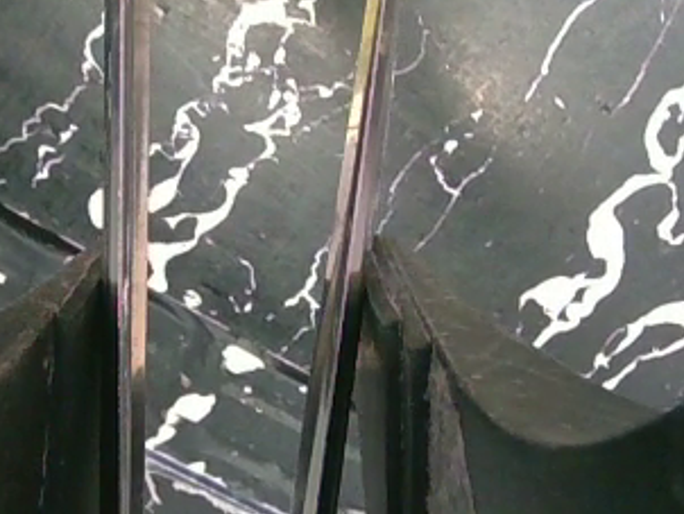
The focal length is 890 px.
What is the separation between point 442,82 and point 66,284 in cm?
18.4

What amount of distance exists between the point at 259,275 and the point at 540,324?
3.99 inches

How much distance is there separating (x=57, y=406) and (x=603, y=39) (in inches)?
8.75

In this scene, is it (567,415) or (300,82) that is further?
(300,82)

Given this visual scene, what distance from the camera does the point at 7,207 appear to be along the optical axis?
0.980ft

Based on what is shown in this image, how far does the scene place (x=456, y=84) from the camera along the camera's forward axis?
27.6cm

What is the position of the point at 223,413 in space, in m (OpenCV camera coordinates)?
(-0.046, 0.059, 0.349)

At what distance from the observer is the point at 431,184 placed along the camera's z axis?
295mm

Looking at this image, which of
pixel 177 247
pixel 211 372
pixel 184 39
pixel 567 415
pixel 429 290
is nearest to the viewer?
pixel 567 415

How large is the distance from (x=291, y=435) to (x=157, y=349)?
0.063m

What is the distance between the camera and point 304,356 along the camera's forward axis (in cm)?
33.3

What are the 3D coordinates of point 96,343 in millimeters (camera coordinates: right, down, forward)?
(-31, 11, 113)

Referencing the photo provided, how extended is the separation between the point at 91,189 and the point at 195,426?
109 mm

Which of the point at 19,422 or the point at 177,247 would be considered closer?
the point at 19,422

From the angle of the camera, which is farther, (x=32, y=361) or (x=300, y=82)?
(x=300, y=82)

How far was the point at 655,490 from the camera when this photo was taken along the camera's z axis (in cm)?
4.5

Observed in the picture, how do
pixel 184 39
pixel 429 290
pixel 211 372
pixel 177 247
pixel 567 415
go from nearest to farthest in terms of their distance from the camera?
pixel 567 415 < pixel 429 290 < pixel 184 39 < pixel 177 247 < pixel 211 372

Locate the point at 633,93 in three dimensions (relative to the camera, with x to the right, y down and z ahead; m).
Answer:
(0.091, -0.051, 0.279)

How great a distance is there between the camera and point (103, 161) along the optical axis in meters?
0.286

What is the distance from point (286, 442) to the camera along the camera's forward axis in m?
0.358

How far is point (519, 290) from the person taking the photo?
12.51 inches

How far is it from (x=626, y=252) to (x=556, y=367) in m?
0.231

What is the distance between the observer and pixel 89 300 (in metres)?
0.110
